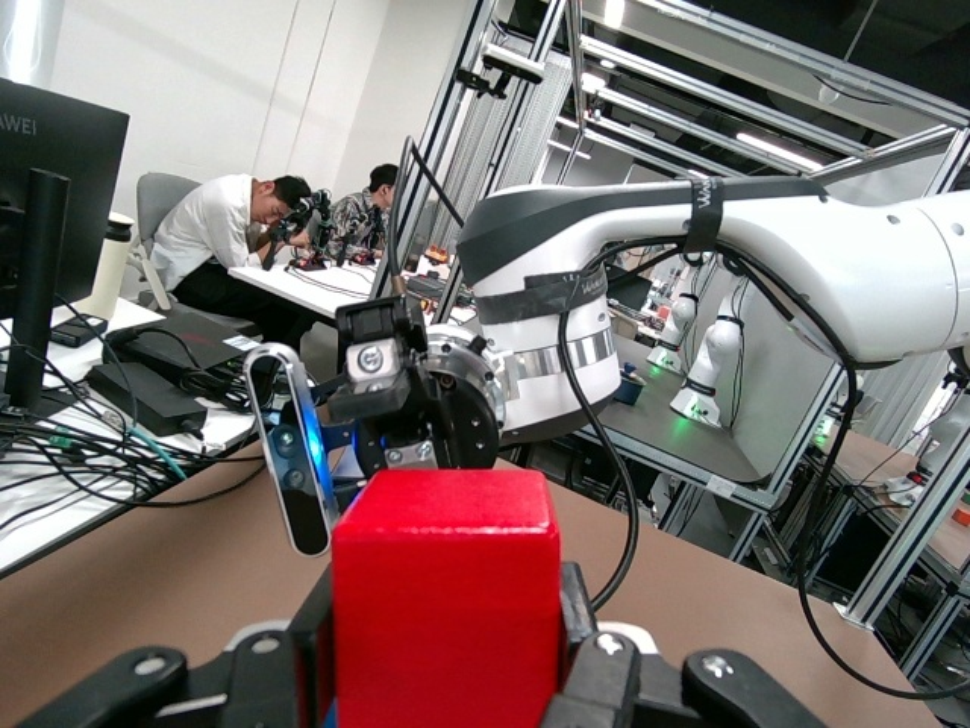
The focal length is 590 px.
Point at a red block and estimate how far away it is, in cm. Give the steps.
Location: (446, 554)
Endpoints: (334, 599), (558, 599)
Size in pixels = 558 - 334 = 224 px
Physical size ~ 4.6 cm
Depth = focal length * physical size / size in pixels = 590 * 4.6 / 224 = 12.1 cm
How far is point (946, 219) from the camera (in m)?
0.35
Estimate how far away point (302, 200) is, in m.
2.47
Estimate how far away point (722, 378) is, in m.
2.52
